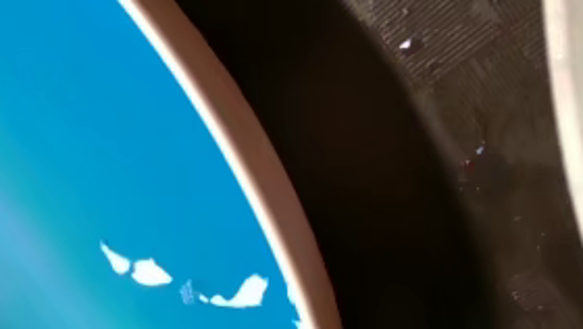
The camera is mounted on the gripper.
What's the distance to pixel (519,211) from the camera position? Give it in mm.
approx. 79 millimeters
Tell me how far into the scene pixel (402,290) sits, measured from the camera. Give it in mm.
approx. 90 millimeters
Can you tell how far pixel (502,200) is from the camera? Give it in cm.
approx. 8 centimeters
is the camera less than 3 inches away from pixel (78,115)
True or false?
false
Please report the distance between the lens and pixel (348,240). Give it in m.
approx. 0.09 meters
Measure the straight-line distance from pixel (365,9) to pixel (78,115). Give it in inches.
approx. 2 inches
